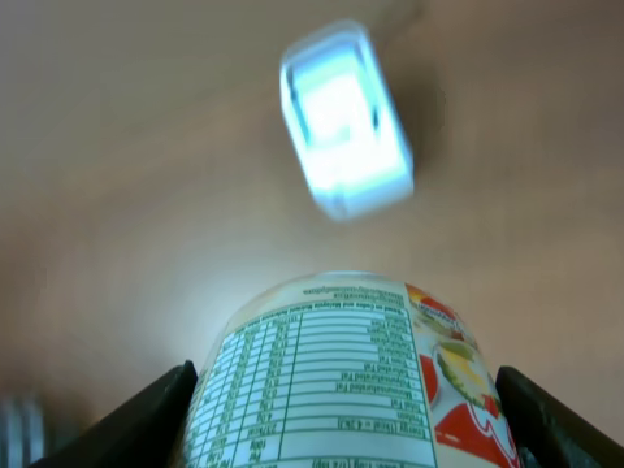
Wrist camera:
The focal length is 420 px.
Compute the depth of pixel (349, 293) in camera coordinates.
8.8 centimeters
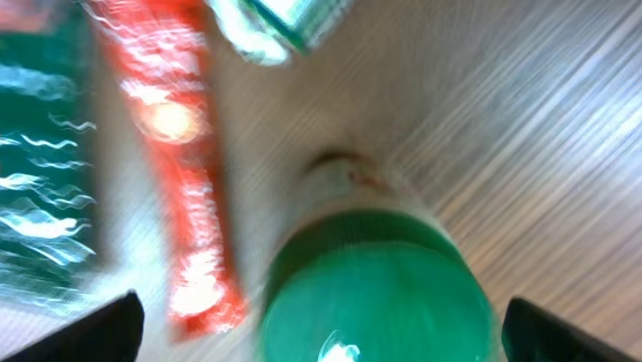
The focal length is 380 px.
Compute the depth of pixel (306, 52) in camera coordinates.
16.7 centimeters
